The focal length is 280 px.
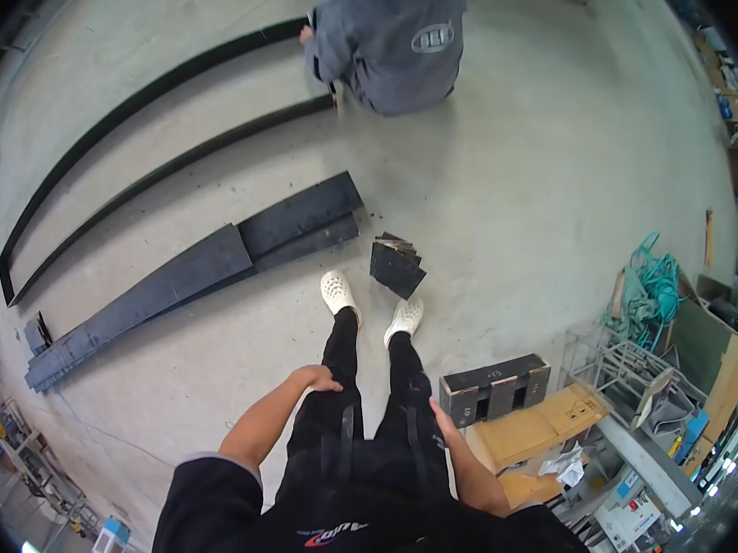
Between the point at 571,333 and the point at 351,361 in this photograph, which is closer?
the point at 351,361

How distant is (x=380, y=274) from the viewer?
40.97 inches

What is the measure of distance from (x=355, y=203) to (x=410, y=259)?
290 millimetres

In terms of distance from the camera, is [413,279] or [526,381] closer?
[413,279]

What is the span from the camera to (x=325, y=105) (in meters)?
1.014

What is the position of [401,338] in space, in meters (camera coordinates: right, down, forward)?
(0.138, 0.261, 1.166)

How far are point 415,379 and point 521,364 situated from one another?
0.834 metres

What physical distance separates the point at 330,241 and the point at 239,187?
472 millimetres

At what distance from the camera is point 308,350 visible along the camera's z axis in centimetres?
129.3

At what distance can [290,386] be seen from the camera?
51.2 cm

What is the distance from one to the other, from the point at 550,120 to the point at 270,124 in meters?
1.457

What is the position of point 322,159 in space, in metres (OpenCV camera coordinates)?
(-0.189, -0.486, 1.089)

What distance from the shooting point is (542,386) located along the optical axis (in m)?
1.276

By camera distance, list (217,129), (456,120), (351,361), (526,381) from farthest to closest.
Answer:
(526,381) → (456,120) → (217,129) → (351,361)

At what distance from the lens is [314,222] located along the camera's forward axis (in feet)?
3.412

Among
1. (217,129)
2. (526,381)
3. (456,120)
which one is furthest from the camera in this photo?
(526,381)

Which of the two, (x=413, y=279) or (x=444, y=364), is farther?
(x=444, y=364)

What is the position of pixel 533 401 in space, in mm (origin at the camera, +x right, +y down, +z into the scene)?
(942, 701, 1295)

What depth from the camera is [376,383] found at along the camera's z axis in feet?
4.053

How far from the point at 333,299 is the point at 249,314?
1.317 ft

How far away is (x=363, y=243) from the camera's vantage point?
1.178 m

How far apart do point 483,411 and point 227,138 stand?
5.878 ft

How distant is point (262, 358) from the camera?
4.200ft
